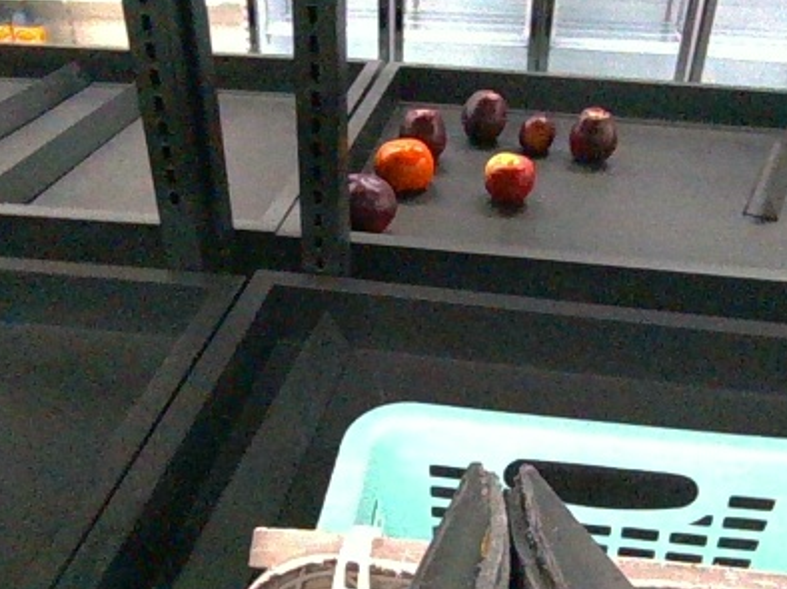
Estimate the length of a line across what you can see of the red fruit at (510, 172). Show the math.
Physical span ≈ 7.5 cm
Edges: (510, 152), (510, 204)
Apparent span = 204 - 152 = 52 px
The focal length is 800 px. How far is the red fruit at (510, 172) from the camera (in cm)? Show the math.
Depth = focal length * physical span / apparent span = 800 * 7.5 / 52 = 115.4 cm
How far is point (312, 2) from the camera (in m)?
0.69
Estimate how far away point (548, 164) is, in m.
1.31
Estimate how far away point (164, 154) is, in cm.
79.9
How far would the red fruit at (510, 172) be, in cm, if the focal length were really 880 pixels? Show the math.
Depth = focal length * physical span / apparent span = 880 * 7.5 / 52 = 126.9 cm
